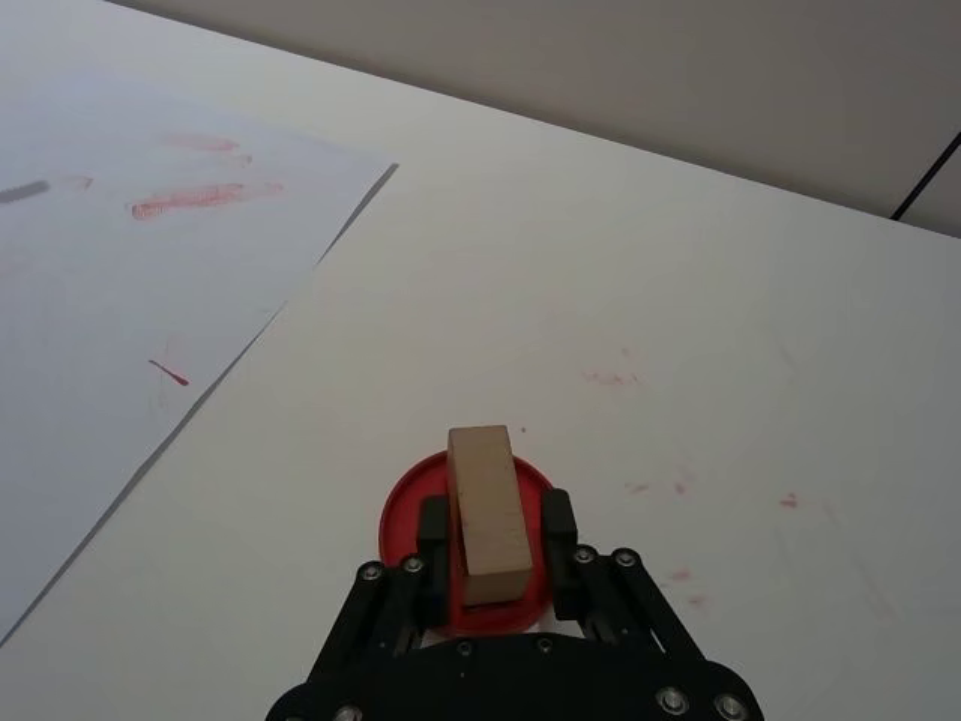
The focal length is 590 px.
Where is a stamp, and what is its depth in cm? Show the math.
Location: (484, 467)
Opposite edges: (458, 518), (521, 510)
Apparent size = √((521 - 458)² + (518 - 510)²) = 64 px
Actual size ≈ 1.7 cm
Distance from the camera = focal length · actual size / apparent size = 590 · 1.7 / 64 = 15.7 cm
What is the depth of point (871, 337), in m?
0.289
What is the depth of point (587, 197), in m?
0.333
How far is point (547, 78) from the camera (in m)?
0.357
